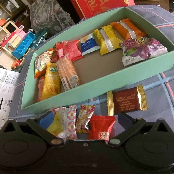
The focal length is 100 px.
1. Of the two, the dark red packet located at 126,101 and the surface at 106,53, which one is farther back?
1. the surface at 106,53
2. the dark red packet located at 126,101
1
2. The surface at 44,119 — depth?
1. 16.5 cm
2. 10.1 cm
2
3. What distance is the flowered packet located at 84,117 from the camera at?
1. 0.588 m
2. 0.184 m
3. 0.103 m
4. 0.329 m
2
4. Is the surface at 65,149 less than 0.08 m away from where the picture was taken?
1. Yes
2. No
1
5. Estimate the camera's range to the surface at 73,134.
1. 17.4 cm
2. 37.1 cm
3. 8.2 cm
1
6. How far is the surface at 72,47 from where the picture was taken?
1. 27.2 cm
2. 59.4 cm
1
